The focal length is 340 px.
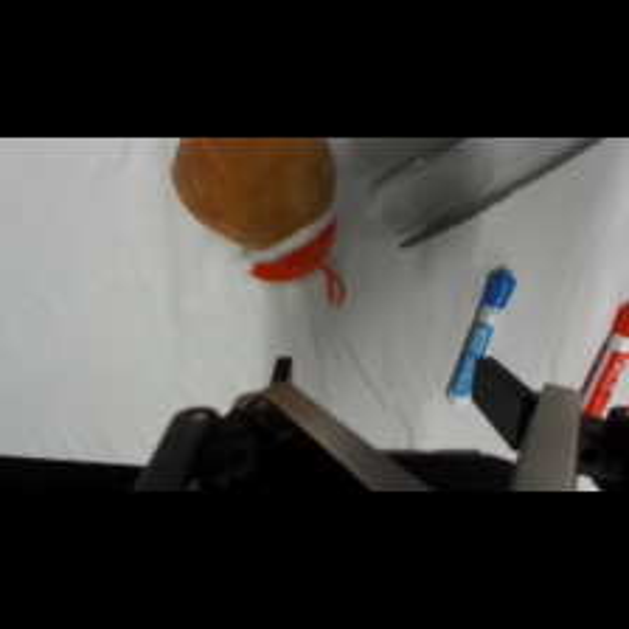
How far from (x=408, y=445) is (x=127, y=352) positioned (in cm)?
28.9

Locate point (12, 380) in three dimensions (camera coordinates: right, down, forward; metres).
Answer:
(-0.305, 0.062, 0.341)

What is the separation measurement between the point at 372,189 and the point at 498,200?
95mm

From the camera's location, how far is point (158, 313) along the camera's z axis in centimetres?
30.8

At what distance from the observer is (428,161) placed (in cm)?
25.3

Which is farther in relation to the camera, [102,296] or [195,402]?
[195,402]

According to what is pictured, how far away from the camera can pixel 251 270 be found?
0.261m

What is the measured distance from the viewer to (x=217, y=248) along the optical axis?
0.935ft

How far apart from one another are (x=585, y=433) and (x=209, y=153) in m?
0.210

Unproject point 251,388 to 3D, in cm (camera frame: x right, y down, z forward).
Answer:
(-6.3, 6.8, 33.0)

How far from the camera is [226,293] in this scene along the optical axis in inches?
11.74

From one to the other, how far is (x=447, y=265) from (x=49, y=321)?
14.27 inches

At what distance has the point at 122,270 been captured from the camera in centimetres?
29.6

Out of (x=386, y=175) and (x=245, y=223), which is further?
(x=386, y=175)

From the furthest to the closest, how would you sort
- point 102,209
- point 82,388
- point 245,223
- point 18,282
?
point 82,388 > point 18,282 > point 102,209 > point 245,223

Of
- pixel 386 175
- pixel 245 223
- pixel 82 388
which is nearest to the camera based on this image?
pixel 245 223

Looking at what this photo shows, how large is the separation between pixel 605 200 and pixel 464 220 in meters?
0.103

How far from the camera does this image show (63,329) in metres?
0.319

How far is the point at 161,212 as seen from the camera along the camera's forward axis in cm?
27.7

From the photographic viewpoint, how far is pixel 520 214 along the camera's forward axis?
263mm

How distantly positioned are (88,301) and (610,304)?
0.452 meters

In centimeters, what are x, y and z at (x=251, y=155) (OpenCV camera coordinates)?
(-3.6, -9.1, 19.0)

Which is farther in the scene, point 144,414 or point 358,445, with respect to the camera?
point 144,414
